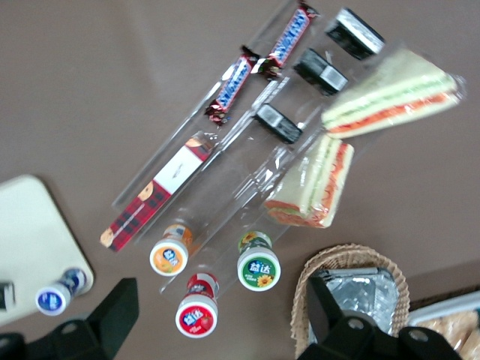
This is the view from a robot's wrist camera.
Input: If the orange-red wedge is going to bump into the sandwich by moving sideways, it has to move which way in the picture, left or right?
A) left
B) right
Output: B
Input: Hit the sandwich from its left side, as seen in the image: would it move toward the picture's middle?
A) yes
B) no
Output: B
Input: Calling sorted(objects, key=lambda o: o.y) on pixel coordinates with y pointing down, which is last, the orange-red wedge or the sandwich?
A) the sandwich
B) the orange-red wedge
Output: B
